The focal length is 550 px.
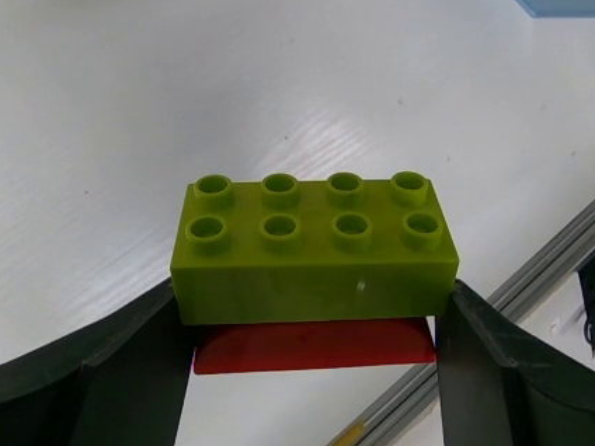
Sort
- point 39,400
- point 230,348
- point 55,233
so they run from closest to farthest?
point 39,400, point 230,348, point 55,233

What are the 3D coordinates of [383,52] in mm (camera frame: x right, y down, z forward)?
(53, -105, 337)

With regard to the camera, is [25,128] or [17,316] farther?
[17,316]

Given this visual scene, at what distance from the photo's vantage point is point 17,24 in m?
0.246

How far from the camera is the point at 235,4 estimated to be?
0.287m

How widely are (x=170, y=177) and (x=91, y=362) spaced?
0.709 feet

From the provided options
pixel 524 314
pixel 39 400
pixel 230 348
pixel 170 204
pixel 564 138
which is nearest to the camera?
pixel 39 400

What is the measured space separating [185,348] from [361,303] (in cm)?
4.5

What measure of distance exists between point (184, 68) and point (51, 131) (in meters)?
0.071

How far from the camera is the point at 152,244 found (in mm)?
304

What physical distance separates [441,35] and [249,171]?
0.511 feet

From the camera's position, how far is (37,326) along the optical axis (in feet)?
0.945

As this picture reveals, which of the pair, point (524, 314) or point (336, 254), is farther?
point (524, 314)

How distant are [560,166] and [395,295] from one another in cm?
38.3

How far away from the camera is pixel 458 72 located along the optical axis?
1.208ft

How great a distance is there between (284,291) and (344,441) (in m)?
0.337

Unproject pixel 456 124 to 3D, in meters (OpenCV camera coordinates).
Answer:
(0.112, -0.069, 0.381)

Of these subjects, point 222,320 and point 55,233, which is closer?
point 222,320

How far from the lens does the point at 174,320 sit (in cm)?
12.9

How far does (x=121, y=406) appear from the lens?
3.92 inches

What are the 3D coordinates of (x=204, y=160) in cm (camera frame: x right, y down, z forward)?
(-5.0, -3.4, 30.4)

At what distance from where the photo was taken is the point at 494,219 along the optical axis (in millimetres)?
429

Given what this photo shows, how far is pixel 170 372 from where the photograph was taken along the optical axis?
0.127 m
